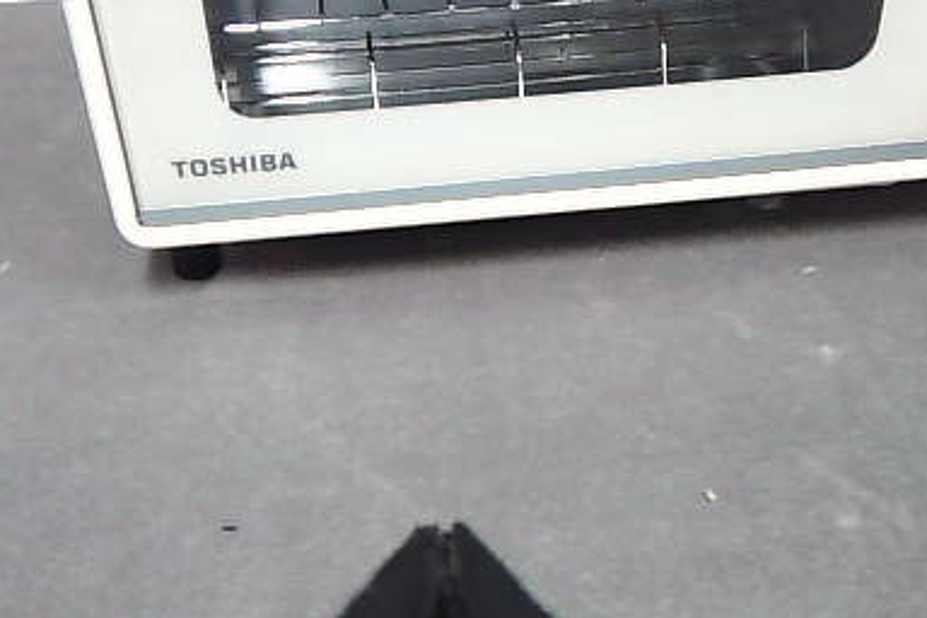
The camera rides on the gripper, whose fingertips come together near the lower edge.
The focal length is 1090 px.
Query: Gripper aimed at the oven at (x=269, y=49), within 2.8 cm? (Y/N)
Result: N.
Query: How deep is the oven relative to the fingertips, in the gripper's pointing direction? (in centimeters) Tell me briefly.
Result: 26.1 cm in the pointing direction.
